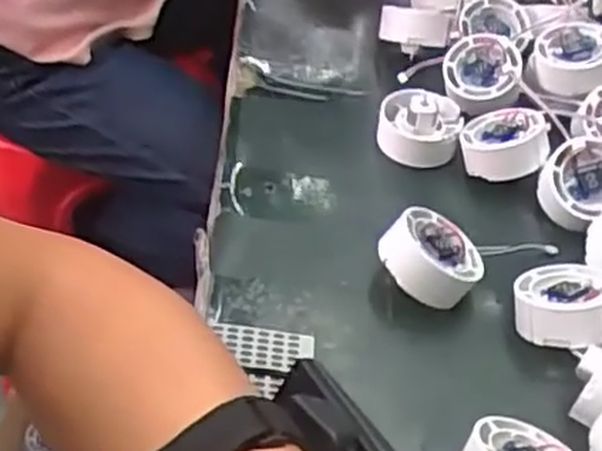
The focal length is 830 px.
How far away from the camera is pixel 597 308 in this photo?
414 millimetres

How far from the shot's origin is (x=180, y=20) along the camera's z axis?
1.07 metres

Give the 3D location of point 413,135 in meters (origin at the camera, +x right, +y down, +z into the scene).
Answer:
(0.075, -0.060, 0.551)

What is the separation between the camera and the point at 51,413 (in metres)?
0.36

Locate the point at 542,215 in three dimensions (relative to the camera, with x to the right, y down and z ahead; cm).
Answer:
(15.4, -0.6, 52.4)

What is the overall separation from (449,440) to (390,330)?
70 mm

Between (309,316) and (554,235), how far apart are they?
0.17 m

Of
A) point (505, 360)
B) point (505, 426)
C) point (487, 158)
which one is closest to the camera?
point (505, 426)

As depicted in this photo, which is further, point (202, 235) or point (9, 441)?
point (9, 441)

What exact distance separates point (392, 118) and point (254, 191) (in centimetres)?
11.6

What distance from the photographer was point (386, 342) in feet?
1.49

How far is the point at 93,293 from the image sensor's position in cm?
38.0

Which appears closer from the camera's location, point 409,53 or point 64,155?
point 409,53

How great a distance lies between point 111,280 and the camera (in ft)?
1.27

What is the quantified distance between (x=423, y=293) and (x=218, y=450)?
17.0cm

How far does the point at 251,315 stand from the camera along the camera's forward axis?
17.67 inches

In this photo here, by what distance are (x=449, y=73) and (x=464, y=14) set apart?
6.9 centimetres

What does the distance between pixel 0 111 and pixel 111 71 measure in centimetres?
13.3

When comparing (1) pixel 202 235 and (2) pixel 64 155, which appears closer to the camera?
(1) pixel 202 235

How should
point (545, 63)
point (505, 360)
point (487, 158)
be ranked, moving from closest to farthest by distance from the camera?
point (505, 360) → point (487, 158) → point (545, 63)

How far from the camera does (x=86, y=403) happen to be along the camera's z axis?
35.3cm

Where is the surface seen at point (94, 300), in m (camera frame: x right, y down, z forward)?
(-0.092, 0.034, 0.377)

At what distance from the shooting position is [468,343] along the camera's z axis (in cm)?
46.0
